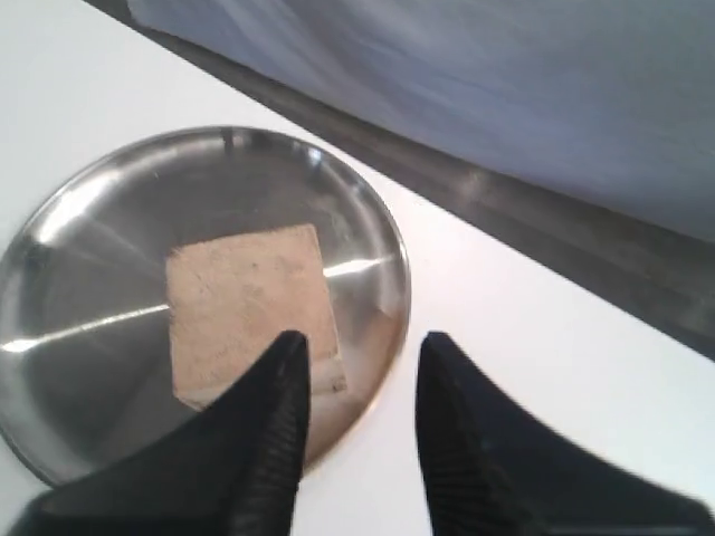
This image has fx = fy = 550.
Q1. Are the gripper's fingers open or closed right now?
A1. Open

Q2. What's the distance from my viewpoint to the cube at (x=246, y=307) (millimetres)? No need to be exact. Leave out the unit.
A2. 263

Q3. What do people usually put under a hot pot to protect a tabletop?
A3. A trivet or heat mat

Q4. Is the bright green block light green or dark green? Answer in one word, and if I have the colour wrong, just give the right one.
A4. Brown

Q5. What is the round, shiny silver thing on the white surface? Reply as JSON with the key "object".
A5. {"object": "metal plate"}

